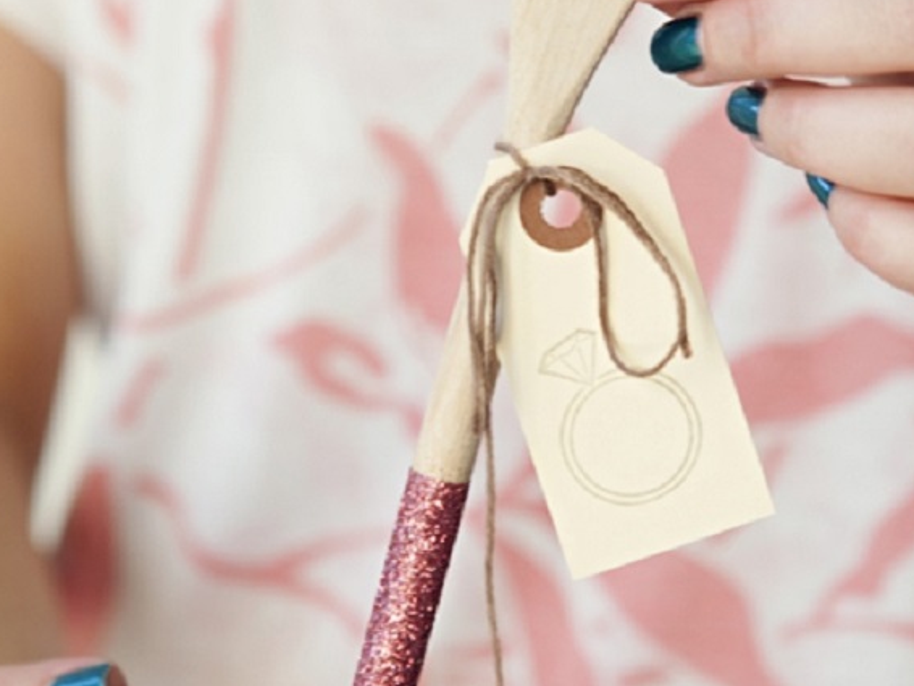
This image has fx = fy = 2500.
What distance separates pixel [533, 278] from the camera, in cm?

Maybe 48.2 cm.

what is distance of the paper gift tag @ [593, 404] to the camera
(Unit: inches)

Depth: 18.8 in.

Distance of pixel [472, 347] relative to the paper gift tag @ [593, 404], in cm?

Somewhere around 2.6 cm.

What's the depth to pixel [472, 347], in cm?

Maybe 47.8 cm.

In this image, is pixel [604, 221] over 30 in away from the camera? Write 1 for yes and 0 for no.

0

